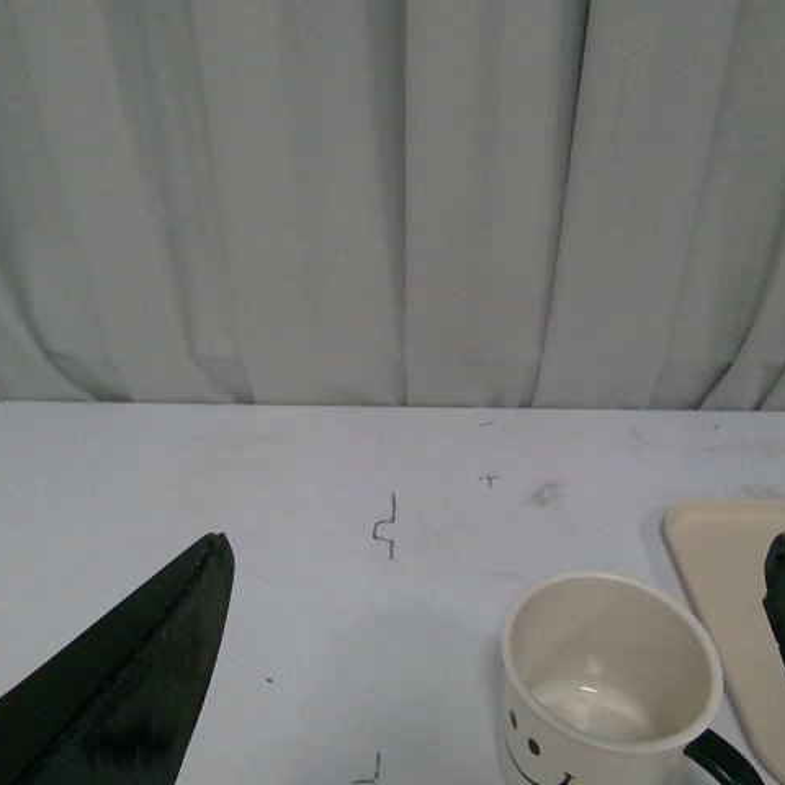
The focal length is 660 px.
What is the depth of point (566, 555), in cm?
45.3
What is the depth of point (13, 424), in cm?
59.4
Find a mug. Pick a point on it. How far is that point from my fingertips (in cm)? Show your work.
Where the fingertips would meet: pixel (483, 539), depth ≈ 10.2 cm
Mug: pixel (609, 687), depth ≈ 36.2 cm
Ahead = object depth − fingertip depth = 36.2 − 10.2 = 26.0 cm
Right of the fingertips ≈ 9.3 cm
Down from the fingertips ≈ 13.8 cm
Straight-line distance = √(ahead² + right² + down²) = √(26.0² + 9.3² + 13.8²) = 30.9 cm
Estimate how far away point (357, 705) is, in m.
0.354
